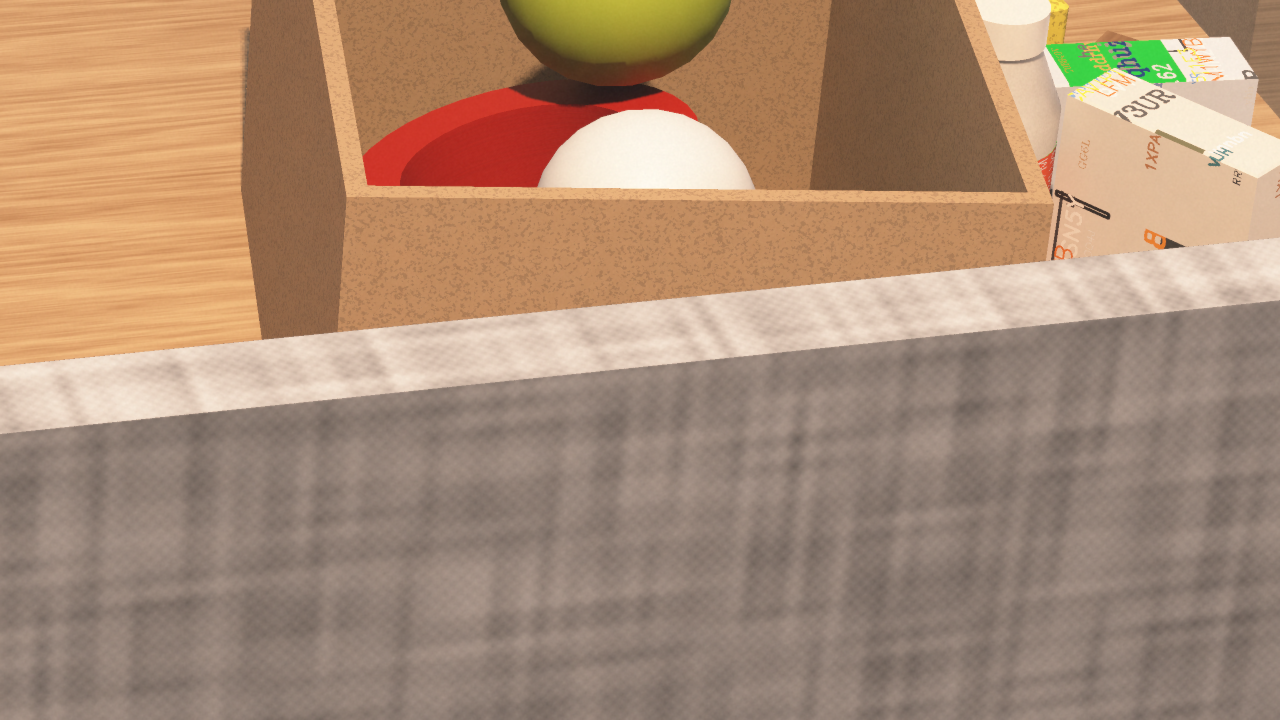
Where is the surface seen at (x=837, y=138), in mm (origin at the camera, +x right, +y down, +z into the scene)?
(66, -74, 1832)

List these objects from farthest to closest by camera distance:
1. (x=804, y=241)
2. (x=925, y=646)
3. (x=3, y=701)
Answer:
(x=804, y=241), (x=925, y=646), (x=3, y=701)

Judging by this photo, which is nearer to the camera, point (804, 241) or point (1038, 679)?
point (1038, 679)

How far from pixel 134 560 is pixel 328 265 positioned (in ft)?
2.21

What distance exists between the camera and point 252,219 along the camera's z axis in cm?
181.5

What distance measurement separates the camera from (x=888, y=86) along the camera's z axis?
1.75 metres

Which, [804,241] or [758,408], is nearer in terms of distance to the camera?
[758,408]

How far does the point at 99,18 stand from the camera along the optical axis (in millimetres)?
1955

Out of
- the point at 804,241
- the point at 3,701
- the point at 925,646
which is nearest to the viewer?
the point at 3,701

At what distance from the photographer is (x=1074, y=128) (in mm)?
1781

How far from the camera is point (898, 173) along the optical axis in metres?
1.73

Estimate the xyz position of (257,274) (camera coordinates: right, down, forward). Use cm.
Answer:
(-12.5, -2.8, 179.5)

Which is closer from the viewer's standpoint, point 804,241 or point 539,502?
point 539,502

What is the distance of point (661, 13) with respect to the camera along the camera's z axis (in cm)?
167.2

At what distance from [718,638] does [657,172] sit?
2.090 feet

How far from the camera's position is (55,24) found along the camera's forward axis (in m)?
1.95

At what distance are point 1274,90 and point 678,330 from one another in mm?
2107

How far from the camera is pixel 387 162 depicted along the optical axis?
66.75 inches

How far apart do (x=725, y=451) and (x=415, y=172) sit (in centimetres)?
78.2

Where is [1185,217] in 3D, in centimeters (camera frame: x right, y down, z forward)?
(17.5, -4.6, 176.6)

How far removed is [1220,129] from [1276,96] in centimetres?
124.4

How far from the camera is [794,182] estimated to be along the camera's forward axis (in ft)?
6.17

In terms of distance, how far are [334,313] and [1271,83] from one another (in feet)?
4.96
